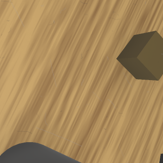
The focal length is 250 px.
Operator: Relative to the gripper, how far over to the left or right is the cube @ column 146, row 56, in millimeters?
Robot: 64 mm right.
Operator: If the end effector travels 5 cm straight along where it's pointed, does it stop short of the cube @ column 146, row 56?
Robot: Yes.
